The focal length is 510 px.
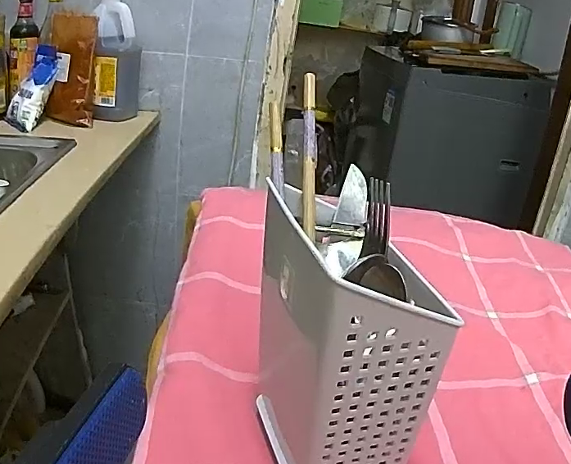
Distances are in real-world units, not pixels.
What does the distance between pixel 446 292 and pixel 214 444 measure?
303 mm

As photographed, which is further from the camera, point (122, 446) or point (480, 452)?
point (480, 452)

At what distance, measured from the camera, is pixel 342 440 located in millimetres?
247

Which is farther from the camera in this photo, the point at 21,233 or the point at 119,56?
the point at 119,56

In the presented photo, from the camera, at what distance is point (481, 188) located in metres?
1.466

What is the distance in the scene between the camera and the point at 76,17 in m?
0.790

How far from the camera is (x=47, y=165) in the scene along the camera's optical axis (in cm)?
66.8

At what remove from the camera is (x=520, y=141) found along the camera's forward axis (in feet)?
4.606

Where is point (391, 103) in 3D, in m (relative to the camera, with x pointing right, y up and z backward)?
(0.303, 0.375, -1.416)

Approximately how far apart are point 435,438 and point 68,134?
75.0cm

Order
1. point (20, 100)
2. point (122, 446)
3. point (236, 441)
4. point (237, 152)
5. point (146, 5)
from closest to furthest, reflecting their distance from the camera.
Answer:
point (122, 446)
point (236, 441)
point (20, 100)
point (146, 5)
point (237, 152)

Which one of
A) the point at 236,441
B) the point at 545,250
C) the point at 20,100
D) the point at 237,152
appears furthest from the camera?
the point at 237,152

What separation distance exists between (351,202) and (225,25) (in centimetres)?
73.2

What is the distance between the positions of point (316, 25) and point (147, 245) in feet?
4.337

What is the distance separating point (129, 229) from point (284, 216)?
913 mm

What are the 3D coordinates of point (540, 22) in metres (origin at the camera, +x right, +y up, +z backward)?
(0.859, 0.730, -1.468)

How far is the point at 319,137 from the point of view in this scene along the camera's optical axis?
198.6 centimetres

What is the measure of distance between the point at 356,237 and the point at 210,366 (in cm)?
15.1

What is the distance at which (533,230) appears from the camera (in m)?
1.172

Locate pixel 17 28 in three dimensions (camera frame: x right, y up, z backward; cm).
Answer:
(-54.2, 39.1, -83.7)

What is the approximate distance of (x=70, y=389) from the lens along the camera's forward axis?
3.808 ft

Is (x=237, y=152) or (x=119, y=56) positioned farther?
(x=237, y=152)

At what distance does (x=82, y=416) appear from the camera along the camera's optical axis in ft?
0.294
